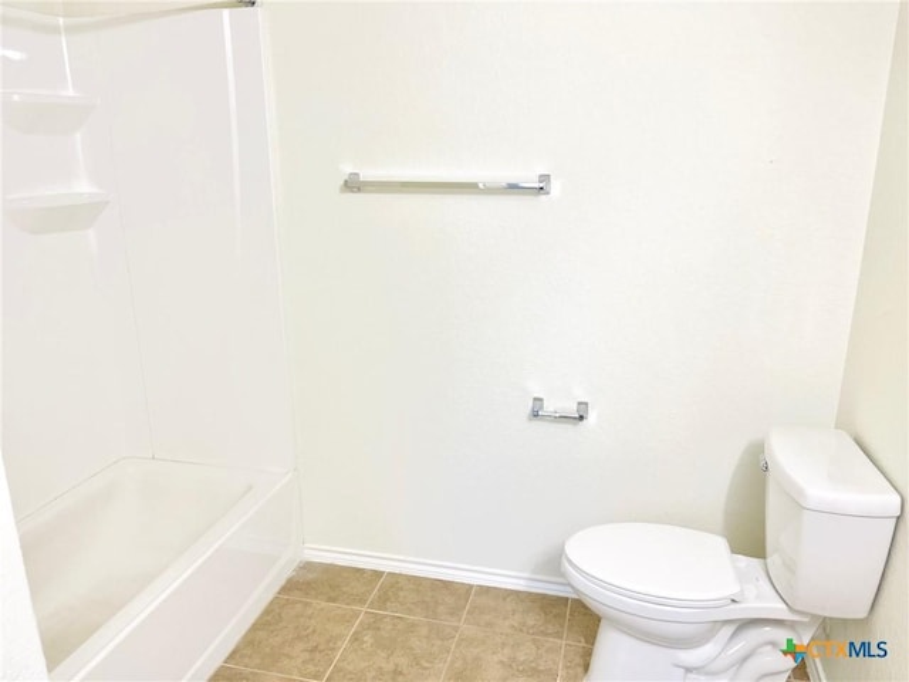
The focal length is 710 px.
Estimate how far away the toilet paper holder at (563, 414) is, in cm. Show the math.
Endpoints: (530, 408), (589, 412)
Real size ~ 16.9 cm
Size in the image = sqrt((589 - 530)**2 + (412 - 408)**2) = 59 px
Depth = focal length * real size / size in the image = 710 * 16.9 / 59 = 203.4 cm
